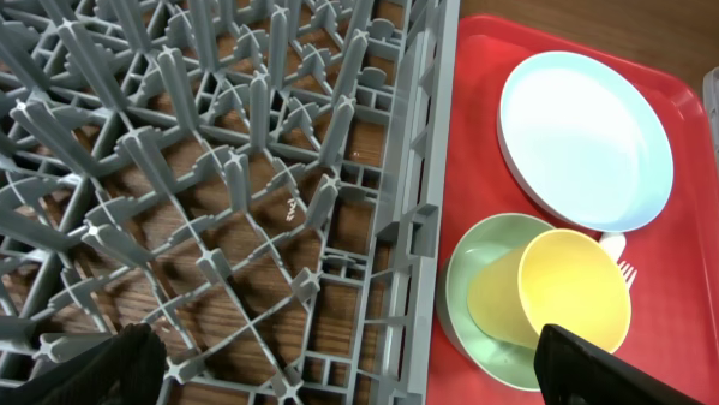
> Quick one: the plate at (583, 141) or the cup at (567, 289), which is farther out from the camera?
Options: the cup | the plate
the plate
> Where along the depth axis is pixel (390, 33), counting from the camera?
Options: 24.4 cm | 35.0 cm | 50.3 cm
35.0 cm
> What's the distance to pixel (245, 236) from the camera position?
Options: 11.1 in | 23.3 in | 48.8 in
11.1 in
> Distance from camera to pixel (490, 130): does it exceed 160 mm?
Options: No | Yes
Yes
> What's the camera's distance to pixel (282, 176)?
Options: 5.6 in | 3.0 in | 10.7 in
10.7 in
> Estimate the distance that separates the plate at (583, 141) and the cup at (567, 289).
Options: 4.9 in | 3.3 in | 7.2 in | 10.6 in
7.2 in
